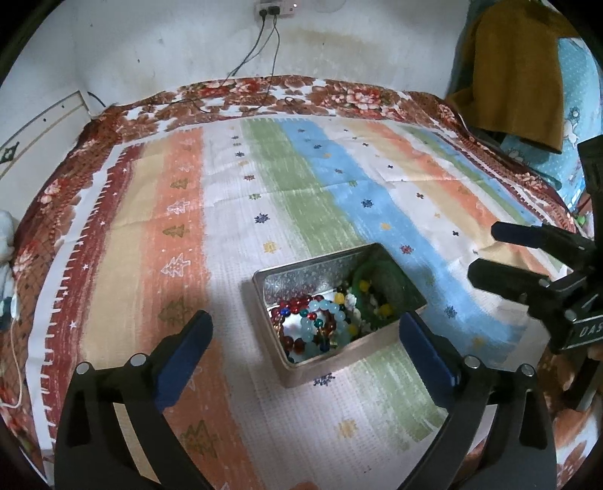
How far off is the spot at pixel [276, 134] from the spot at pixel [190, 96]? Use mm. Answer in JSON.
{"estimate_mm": 567}
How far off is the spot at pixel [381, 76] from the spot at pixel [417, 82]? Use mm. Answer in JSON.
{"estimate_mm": 276}
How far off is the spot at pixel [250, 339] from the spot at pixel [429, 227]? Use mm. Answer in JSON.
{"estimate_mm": 351}
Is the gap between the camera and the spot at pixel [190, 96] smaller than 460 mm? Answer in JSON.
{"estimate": false}
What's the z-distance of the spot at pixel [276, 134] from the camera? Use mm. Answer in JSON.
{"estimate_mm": 570}
